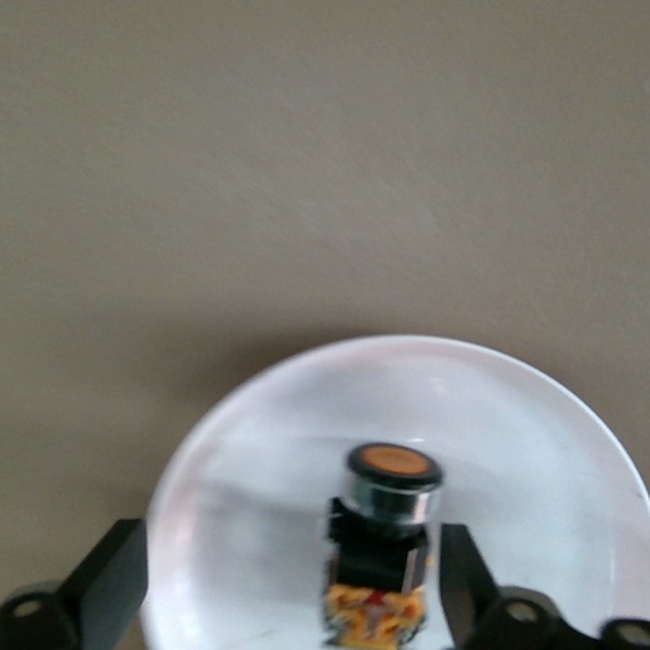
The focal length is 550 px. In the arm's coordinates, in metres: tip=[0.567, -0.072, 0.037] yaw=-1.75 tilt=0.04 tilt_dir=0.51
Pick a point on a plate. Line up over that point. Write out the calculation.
Plate: at (547, 491)
Going straight down, the gripper lands at: (306, 490)
Gap right in the image: about 0.091 m
Gap up in the image: about -0.001 m
Image right, in the arm's axes = (cos(yaw), sin(yaw)) = (cos(-1.75), sin(-1.75)) = (-0.178, -0.984)
Image up, in the arm's axes = (-sin(yaw), cos(yaw)) = (0.984, -0.178)
Move = gap right * image right + gap up * image up = 0.091 * (-0.178, -0.984) + (-0.001) * (0.984, -0.178) = (-0.017, -0.089) m
Target = tip + move = (0.567, -0.072) + (-0.017, -0.089) = (0.550, -0.161) m
Length of the move = sqrt((-0.017)^2 + (-0.089)^2) = 0.091 m
Lined up before moving (within 0.02 m)? 0.091 >= 0.02, so no
